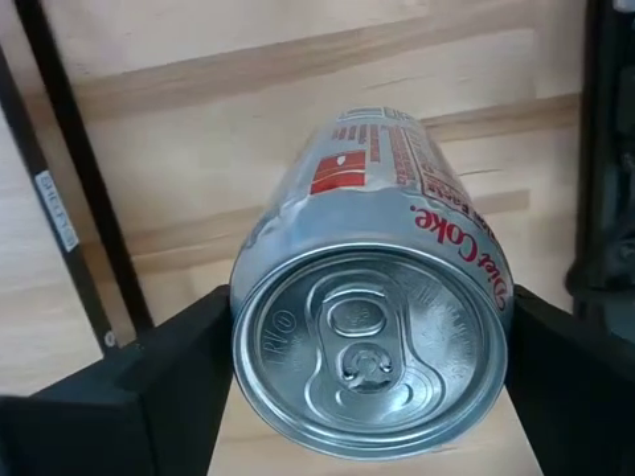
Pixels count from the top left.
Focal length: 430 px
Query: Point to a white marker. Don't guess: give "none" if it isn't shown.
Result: none
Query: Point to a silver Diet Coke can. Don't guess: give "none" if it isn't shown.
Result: 369,331
